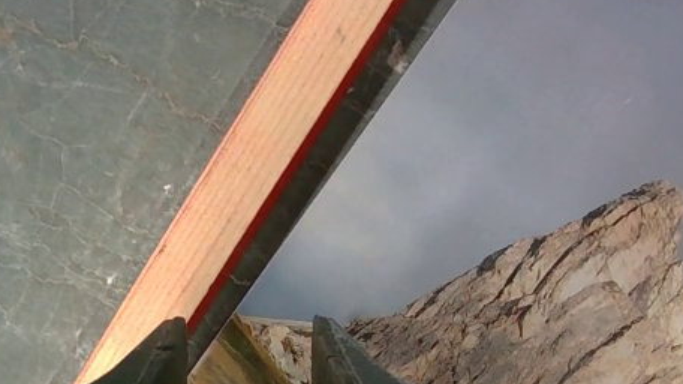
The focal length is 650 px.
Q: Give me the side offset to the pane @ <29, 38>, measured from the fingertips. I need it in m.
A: 0.063 meters left
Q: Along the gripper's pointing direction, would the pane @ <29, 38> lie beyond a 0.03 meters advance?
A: yes
